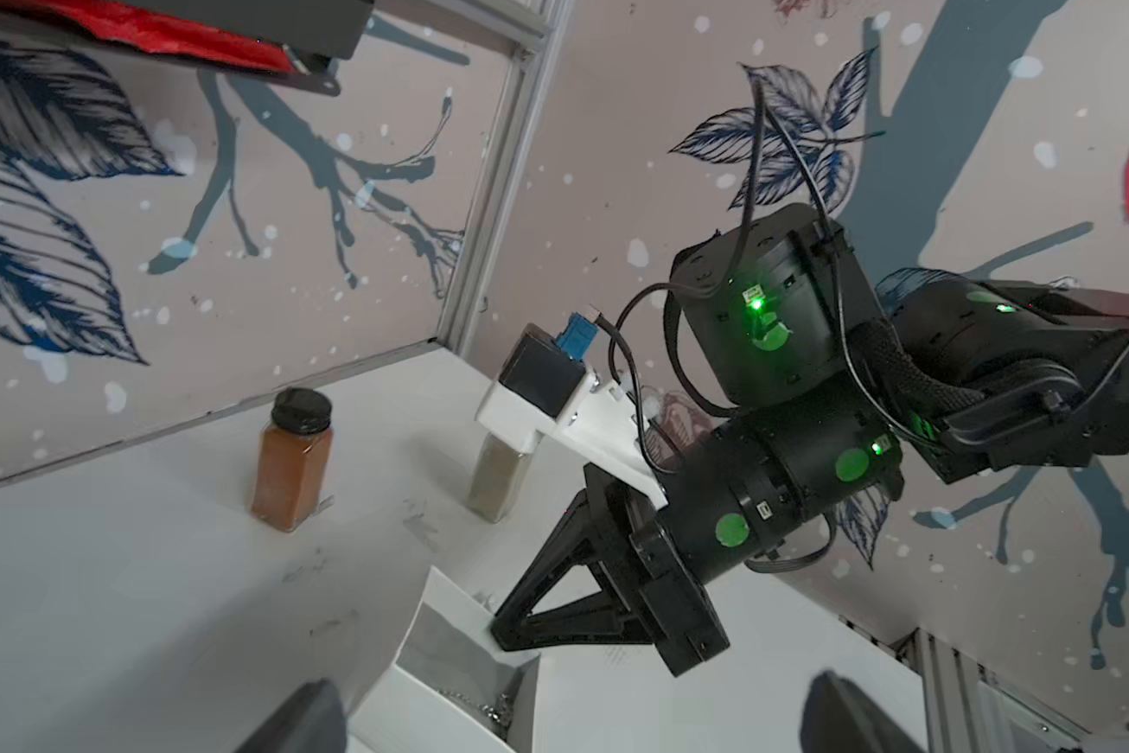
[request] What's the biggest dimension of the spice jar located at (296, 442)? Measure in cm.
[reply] Probably 11.2 cm.
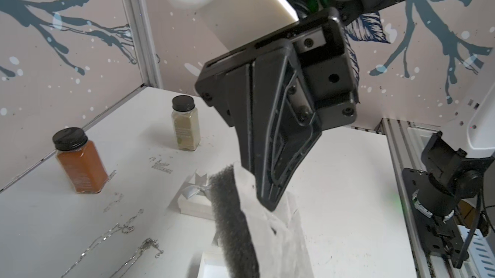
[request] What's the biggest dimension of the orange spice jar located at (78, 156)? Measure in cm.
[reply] Probably 11.1 cm.
